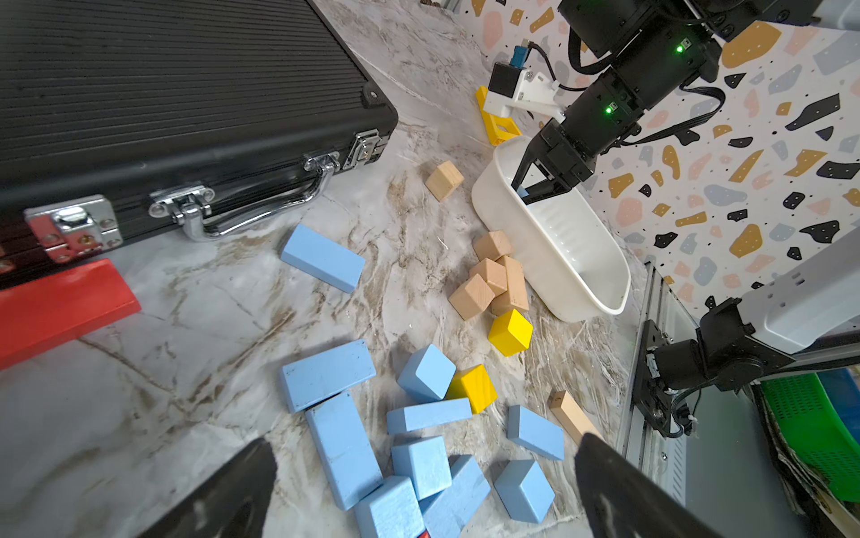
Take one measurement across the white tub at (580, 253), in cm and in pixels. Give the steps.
True span ≈ 21.9 cm
Edges: (493, 156), (612, 314)
Apparent span = sqrt((612 - 493)^2 + (314 - 156)^2) = 198 px
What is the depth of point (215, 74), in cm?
19.9
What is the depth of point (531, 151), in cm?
32.7
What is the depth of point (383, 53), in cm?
44.7
